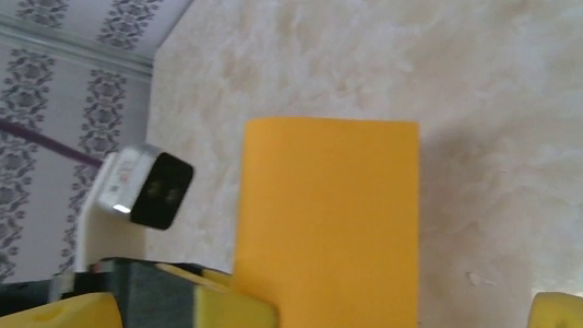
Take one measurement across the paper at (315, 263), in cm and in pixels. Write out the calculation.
Real size ≈ 8.8 cm
Endpoints: (234, 262), (417, 265)
Apparent size = √((417 - 234)² + (265 - 262)²) = 183 px
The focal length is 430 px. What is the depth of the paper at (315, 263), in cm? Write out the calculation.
Distance from the camera = focal length · real size / apparent size = 430 · 8.8 / 183 = 20.7 cm
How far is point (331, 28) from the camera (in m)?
0.383
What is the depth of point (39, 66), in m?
0.809
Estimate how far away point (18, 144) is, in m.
0.748
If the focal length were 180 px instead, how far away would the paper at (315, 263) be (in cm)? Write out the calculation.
Distance from the camera = focal length · real size / apparent size = 180 · 8.8 / 183 = 8.7 cm
